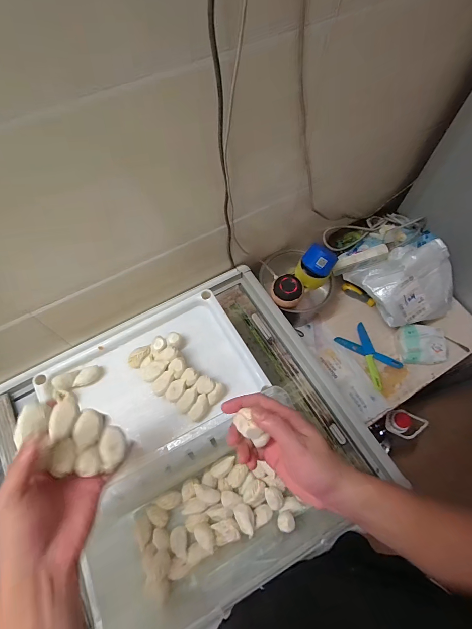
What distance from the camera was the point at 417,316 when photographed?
79.7 cm

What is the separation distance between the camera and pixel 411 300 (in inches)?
31.06

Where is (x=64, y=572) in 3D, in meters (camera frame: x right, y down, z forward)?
(-0.164, 0.246, 0.299)

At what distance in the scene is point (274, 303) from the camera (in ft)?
2.509

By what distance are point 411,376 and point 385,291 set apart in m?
0.252

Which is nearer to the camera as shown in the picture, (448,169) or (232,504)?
(232,504)

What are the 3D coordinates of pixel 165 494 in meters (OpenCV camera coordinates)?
(-0.132, 0.336, 0.584)

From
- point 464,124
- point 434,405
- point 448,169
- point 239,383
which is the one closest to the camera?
point 239,383

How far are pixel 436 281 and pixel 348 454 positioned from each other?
483 millimetres

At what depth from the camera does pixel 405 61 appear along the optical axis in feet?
2.108

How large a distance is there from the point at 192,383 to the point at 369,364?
1.667 ft

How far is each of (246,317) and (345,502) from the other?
0.486 meters

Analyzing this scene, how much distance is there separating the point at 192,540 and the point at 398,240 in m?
0.871

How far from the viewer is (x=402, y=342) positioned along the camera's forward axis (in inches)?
33.48

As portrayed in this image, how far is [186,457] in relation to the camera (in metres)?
0.494

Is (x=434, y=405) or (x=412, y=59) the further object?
(x=434, y=405)

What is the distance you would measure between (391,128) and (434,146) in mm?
161

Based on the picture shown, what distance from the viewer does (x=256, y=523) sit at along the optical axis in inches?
21.57

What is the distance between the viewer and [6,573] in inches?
10.89

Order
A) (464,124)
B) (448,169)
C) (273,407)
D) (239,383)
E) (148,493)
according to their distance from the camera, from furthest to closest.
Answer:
(448,169)
(464,124)
(239,383)
(148,493)
(273,407)

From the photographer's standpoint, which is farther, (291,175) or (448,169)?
(448,169)

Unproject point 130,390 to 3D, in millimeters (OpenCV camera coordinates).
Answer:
(-204, 147, 604)

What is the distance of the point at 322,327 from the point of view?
89.0cm
